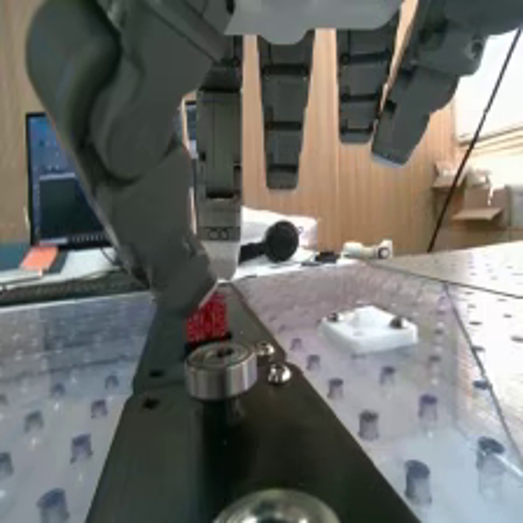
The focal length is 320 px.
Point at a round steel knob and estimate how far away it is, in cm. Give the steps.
Pixel: (225, 370)
Opposite edges: (185, 371), (255, 371)
Size in pixels = 255 - 185 = 70 px
True size: about 2.2 cm
Depth = focal length * true size / size in pixels = 320 * 2.2 / 70 = 10.1 cm
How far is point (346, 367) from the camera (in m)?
0.149
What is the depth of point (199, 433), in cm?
9.8
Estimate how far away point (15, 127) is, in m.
2.371
